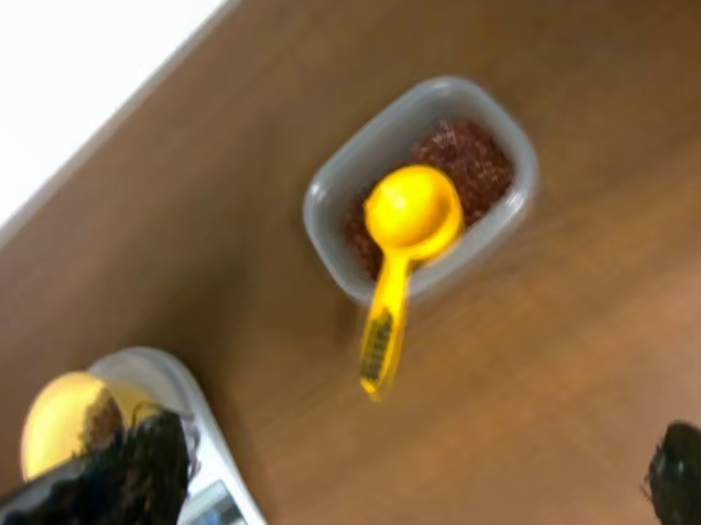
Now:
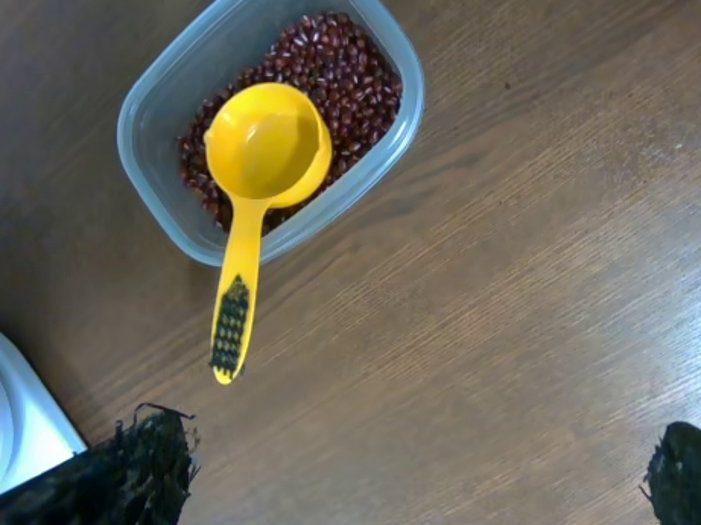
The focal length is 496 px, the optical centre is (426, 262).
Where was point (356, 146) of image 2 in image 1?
[478, 213]
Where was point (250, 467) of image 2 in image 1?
[370, 496]
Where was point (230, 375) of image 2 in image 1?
[374, 384]
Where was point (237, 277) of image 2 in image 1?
[385, 308]
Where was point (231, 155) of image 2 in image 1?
[385, 218]
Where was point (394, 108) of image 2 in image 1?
[507, 185]
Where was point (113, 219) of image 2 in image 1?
[281, 278]
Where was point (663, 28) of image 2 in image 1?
out of view
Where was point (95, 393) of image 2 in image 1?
[248, 421]
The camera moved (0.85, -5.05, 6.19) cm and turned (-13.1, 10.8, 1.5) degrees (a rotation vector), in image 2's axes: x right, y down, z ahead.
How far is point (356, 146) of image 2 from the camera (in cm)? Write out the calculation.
Match in image 1: (478, 213)
Lens distortion: small
With the camera's turn undone = (478, 213) rotated by (13.1, -10.8, -1.5) degrees = (381, 93)
Disparity in y = 93 − 146 = -53 px
Pixels from centre = 93 − 262 = -169 px
Depth = (focal length × move down − pixels from centre × move ahead) / disparity = (496 × (-5.05) − (-169) × 6.19) / (-53) = (-2504.8 − (-1046.11)) / (-53) = -1458.69 / (-53) = 27.5 cm
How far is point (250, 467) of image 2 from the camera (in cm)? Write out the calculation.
Match in image 1: (370, 496)
Lens distortion: small
With the camera's turn undone = (370, 496) rotated by (13.1, -10.8, -1.5) degrees = (285, 377)
Disparity in y = 377 − 467 = -90 px
Pixels from centre = 377 − 262 = 115 px
Depth = (focal length × move down − pixels from centre × move ahead) / disparity = (496 × (-5.05) − 115 × 6.19) / (-90) = (-2504.8 − 711.85) / (-90) = -3216.65 / (-90) = 35.7 cm
